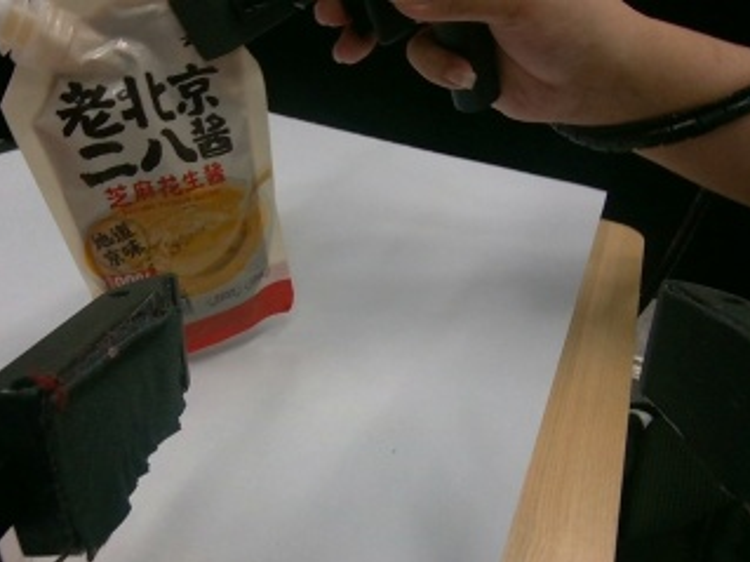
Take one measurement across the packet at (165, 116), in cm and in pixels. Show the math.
Physical span ≈ 9.4 cm
Edge pixels: (43, 192), (255, 62)
Span in pixels = √((255 - 43)² + (192 - 62)²) = 249 px
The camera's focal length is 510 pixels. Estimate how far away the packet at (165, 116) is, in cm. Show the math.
Depth = focal length · physical span / span in pixels = 510 · 9.4 / 249 = 19.3 cm
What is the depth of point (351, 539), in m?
0.192
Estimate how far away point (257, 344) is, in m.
0.278
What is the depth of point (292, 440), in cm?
22.7
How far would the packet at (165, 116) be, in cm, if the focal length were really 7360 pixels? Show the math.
Depth = focal length · physical span / span in pixels = 7360 · 9.4 / 249 = 277.8 cm
